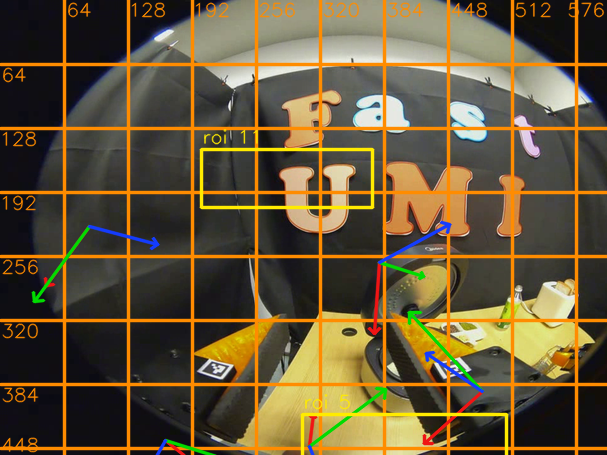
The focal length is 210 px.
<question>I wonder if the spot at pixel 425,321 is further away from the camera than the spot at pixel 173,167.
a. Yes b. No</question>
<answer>b</answer>
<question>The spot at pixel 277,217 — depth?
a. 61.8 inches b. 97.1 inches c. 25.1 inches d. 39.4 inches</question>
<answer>d</answer>
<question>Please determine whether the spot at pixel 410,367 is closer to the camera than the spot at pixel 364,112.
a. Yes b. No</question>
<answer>a</answer>
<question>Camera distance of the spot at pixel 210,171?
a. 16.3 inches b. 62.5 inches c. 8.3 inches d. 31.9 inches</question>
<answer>d</answer>
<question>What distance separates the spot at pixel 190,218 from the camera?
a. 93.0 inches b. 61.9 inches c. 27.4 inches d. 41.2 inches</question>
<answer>c</answer>
